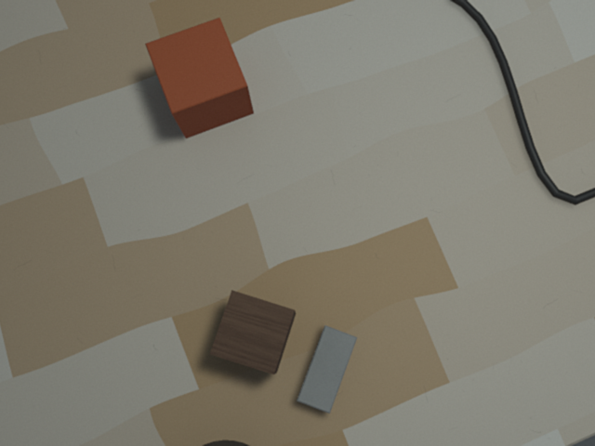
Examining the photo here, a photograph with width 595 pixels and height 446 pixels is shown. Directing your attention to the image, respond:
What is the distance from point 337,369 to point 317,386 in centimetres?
1.7

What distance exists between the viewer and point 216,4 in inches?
20.10

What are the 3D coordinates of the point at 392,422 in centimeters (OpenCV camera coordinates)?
(6.5, 13.6, 44.9)

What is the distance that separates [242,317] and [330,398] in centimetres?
8.1

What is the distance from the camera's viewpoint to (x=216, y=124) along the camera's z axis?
1.588 ft

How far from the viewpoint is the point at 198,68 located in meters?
0.44

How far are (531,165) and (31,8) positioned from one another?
15.46 inches

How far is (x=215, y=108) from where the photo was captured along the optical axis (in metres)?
0.46

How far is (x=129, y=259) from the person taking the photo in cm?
47.4

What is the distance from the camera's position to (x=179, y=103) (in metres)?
0.44

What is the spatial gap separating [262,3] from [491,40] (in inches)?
6.94

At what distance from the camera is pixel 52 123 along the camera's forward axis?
494 mm

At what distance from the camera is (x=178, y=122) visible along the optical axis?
1.494 feet

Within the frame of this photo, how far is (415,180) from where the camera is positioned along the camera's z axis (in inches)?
18.96

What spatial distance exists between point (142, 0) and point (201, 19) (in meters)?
0.05

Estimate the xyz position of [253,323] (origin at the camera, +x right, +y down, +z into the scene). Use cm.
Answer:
(-2.8, 6.4, 42.2)

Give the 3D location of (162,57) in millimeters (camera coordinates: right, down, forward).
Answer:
(-90, -110, 446)
